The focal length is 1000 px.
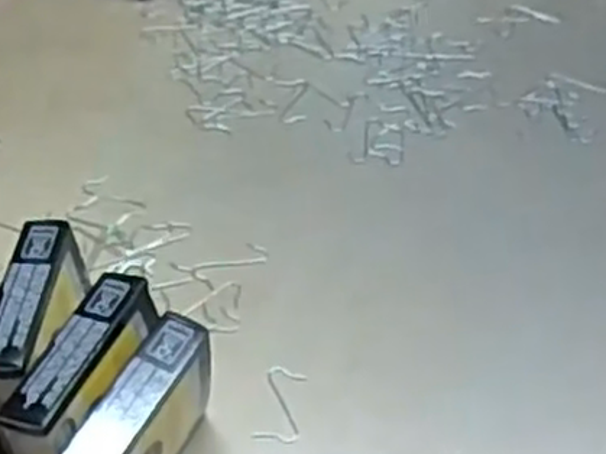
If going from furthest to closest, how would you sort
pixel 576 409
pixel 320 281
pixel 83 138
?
pixel 83 138 → pixel 320 281 → pixel 576 409

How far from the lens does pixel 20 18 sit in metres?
0.598

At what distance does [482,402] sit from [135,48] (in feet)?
0.980

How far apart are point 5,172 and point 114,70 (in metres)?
0.095

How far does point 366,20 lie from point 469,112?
9.8 centimetres

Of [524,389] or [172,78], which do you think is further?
[172,78]

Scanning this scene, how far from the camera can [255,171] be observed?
1.656 ft

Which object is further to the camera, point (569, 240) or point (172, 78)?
point (172, 78)

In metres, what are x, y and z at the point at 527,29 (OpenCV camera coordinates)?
(0.133, -0.117, 0.591)

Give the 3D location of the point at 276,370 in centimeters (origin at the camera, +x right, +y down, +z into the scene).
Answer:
(-1.1, 6.0, 41.9)

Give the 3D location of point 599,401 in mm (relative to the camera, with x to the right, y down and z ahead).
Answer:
(120, 70, 405)

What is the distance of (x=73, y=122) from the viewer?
537 millimetres

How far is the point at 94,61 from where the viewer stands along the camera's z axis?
0.572m

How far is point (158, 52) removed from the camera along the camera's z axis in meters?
0.575

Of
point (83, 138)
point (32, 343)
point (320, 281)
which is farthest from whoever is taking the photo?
point (83, 138)

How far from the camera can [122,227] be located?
0.474m

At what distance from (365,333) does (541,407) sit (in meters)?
0.080

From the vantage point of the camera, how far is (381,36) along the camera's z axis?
1.918 ft

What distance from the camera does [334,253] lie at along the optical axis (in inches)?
18.38

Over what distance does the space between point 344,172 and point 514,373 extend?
0.465 feet

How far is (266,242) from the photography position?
18.55 inches

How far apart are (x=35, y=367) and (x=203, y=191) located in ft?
0.532

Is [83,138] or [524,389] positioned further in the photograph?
[83,138]
